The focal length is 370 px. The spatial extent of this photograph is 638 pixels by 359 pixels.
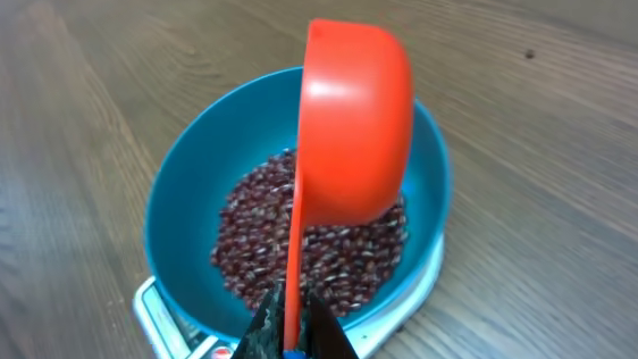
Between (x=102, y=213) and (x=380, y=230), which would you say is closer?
(x=380, y=230)

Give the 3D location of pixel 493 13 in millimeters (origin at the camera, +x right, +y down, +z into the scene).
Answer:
(175, -168, 374)

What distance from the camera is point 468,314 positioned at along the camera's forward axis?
0.237 m

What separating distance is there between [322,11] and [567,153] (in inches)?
12.03

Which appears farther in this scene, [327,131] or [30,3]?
[30,3]

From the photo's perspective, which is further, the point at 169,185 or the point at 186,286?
the point at 169,185

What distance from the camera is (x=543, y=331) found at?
0.223 m

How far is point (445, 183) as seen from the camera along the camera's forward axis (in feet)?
0.562

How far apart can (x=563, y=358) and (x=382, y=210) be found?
0.609 feet

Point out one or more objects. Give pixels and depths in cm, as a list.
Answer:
- bowl (187,215): 23.6 cm

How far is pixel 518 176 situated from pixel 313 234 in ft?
0.534

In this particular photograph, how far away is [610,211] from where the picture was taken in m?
0.250

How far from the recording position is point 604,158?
10.60 inches

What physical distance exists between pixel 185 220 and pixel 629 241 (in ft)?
0.919

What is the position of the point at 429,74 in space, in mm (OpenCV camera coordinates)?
(104, -99, 350)

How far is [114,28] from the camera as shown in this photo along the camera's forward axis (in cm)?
55.3

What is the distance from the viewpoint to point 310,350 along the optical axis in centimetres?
7.1

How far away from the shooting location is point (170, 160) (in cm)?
22.8
